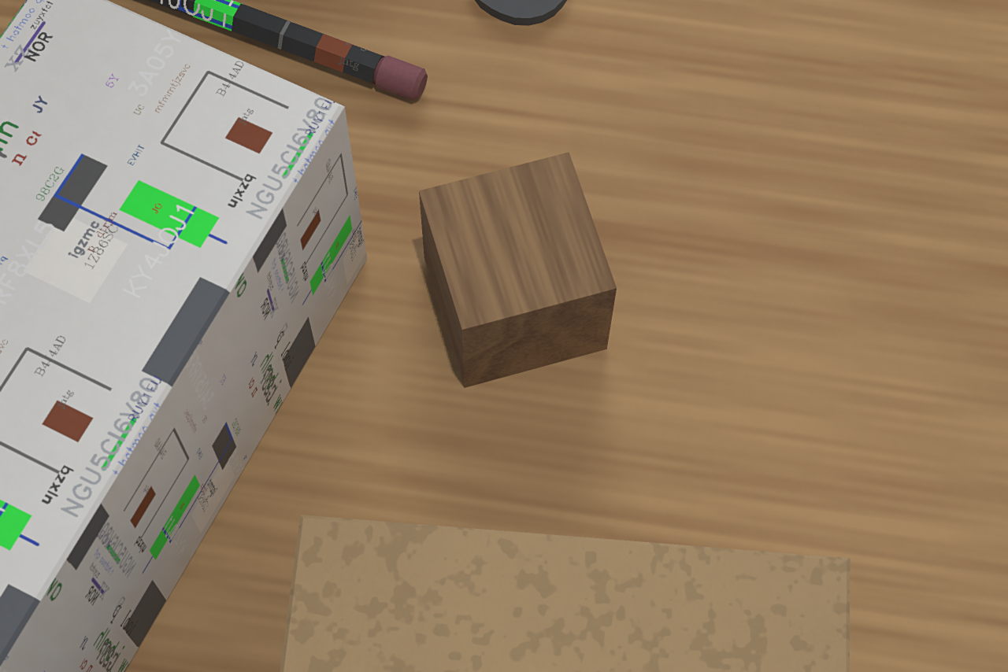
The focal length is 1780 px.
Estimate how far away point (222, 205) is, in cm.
33.3
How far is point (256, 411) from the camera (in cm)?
37.6
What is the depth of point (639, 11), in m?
0.432
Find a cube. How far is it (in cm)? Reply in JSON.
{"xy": [517, 269], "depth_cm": 36.9}
